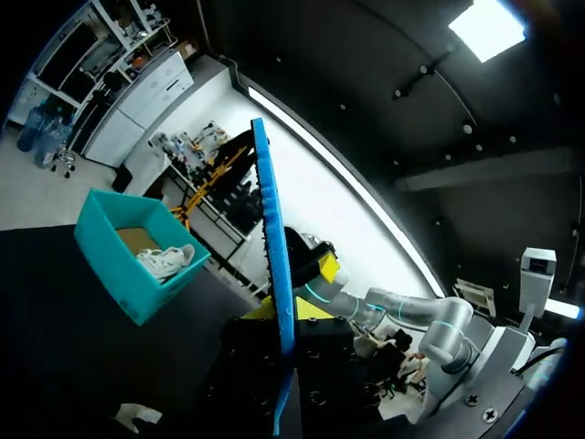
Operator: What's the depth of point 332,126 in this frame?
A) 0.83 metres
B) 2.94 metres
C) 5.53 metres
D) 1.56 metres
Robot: B
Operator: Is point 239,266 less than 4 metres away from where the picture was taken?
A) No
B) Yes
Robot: B
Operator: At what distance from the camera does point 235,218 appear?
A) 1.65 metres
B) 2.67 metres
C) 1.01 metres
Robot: B
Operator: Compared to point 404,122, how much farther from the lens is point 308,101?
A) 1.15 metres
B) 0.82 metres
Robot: B
